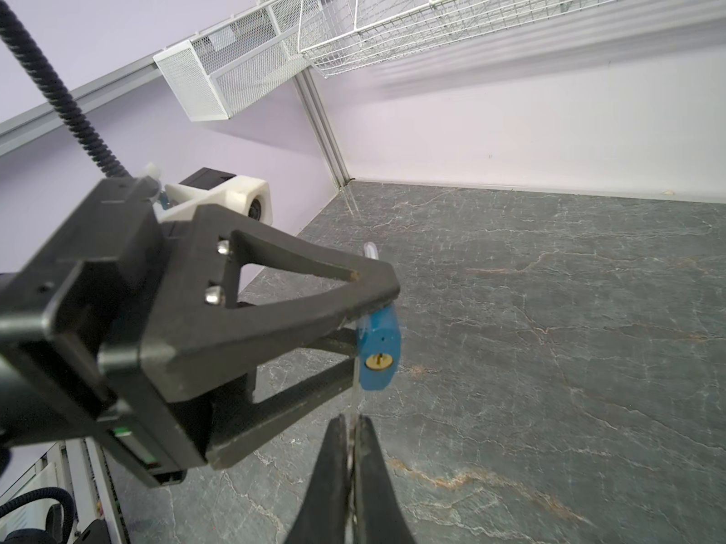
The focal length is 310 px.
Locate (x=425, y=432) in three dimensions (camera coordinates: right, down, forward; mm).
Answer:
(67, 161, 337)

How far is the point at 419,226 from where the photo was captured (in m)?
0.58

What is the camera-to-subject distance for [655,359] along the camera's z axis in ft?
1.03

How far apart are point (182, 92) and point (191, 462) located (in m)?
0.56

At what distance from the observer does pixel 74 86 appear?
1.380 ft

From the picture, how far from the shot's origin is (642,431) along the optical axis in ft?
0.93

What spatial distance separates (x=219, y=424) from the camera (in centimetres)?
11.4

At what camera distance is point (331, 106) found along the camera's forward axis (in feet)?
2.36

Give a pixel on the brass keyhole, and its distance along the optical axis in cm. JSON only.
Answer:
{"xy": [380, 361], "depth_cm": 12.1}

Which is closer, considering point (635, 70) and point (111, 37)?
point (635, 70)

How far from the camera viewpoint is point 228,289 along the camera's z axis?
9.9cm

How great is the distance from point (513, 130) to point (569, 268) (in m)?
0.25

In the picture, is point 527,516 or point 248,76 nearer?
point 527,516

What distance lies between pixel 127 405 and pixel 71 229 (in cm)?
4.8

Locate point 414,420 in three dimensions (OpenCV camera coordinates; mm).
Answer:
(56, 155, 349)

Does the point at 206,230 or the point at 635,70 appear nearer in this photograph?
the point at 206,230

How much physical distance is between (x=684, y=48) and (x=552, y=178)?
20.2 cm

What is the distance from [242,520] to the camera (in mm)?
337

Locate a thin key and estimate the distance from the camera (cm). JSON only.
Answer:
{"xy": [351, 448], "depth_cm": 7.9}
